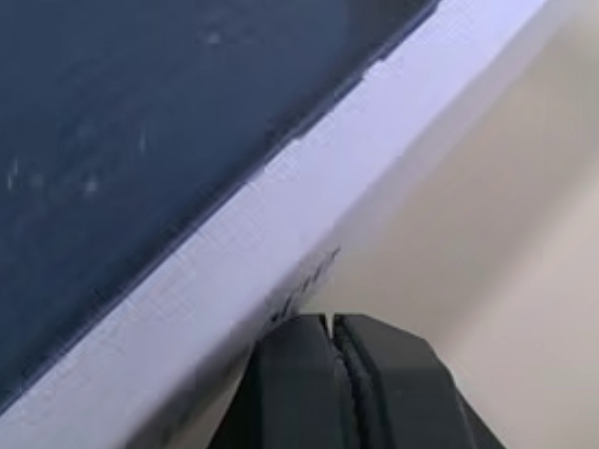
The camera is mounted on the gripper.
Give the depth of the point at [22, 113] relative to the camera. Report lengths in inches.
3.2 in

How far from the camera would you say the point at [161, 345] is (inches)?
2.9 in

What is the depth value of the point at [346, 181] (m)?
0.086 m

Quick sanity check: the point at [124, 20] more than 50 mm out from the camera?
Yes

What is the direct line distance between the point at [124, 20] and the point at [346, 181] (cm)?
2.8 cm

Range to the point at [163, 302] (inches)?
3.0 in

